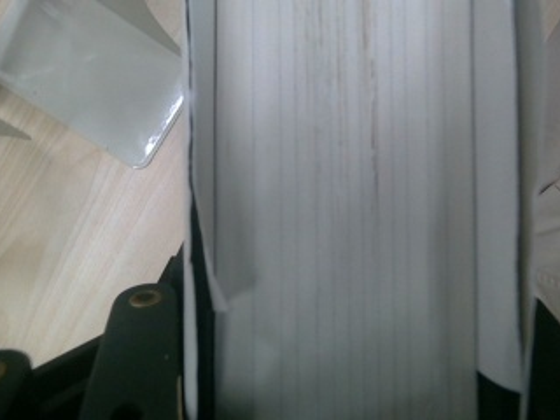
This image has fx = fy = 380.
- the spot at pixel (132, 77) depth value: 265 mm.
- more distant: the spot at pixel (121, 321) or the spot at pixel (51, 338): The spot at pixel (51, 338).
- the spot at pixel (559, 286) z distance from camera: 347 mm.
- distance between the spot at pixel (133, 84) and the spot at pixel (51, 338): 198 mm.
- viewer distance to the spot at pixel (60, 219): 270 mm.
